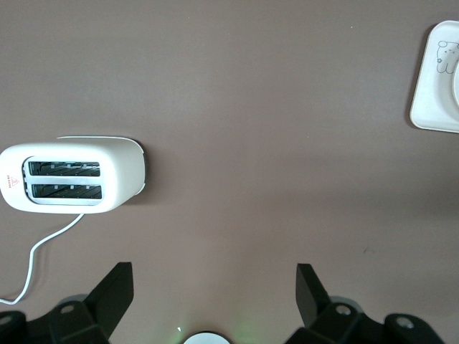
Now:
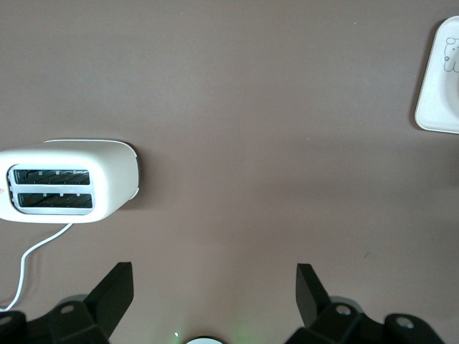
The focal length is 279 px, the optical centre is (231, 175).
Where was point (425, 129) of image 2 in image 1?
[420, 127]
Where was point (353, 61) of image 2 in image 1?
[350, 63]
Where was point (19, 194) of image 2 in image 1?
[32, 185]
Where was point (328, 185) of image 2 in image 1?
[328, 181]
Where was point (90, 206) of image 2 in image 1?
[100, 197]
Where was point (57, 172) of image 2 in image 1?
[68, 165]
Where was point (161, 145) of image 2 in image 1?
[167, 142]
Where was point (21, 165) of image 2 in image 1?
[36, 157]
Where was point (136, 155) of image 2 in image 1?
[143, 151]
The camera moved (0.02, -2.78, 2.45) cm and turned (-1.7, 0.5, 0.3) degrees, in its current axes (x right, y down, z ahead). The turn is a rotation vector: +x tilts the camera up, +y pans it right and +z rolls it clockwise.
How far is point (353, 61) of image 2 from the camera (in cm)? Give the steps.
In image 1: (350, 63)
Lens distortion: small
Without the rotation = (350, 63) rotated by (1.7, -0.5, -0.3) degrees = (348, 53)
Shift in y = 53 - 61 = -8 px, too small to triangulate
Depth ≈ 56.7 cm
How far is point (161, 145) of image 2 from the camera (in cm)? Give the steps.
In image 1: (167, 142)
Lens distortion: small
Without the rotation = (167, 142) rotated by (1.7, -0.5, -0.3) degrees = (164, 134)
Shift in y = 134 - 145 = -11 px
Pixels from centre = 134 - 175 = -41 px
Depth = (focal length × move down - pixels from centre × move ahead) / shift = (279 × (-2.78) - (-41) × 2.45) / (-11) = (-775.62 - (-100.45)) / (-11) = -675.17 / (-11) = 61.4 cm
